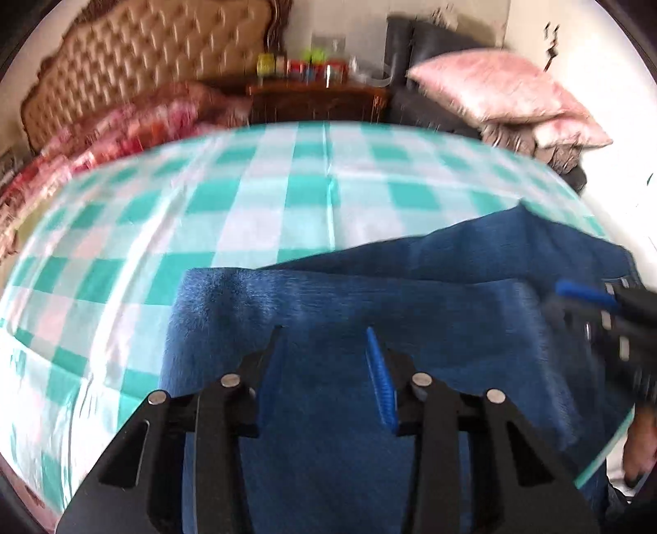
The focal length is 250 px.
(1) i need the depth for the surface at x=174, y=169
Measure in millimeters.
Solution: I'd say 320 millimeters.
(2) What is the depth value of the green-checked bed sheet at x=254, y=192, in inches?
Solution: That's 10.6 inches.
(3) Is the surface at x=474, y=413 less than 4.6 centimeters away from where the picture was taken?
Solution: No
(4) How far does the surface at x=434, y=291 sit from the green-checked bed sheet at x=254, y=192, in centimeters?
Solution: I'd say 21.4 centimeters.
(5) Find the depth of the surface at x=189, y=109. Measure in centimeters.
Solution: Its depth is about 69.3 centimeters.
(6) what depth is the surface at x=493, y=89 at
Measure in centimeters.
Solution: Roughly 48.9 centimeters.
